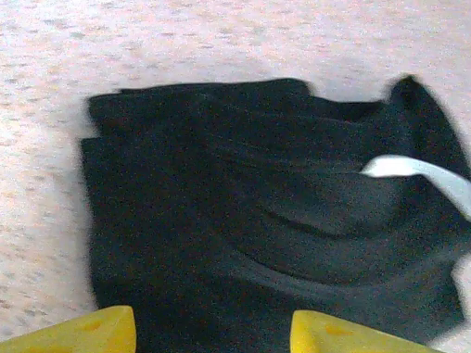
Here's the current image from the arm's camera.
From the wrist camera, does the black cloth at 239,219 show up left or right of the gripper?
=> Right, I think.
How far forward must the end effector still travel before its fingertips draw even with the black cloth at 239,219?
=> I'd say 5.6 cm.
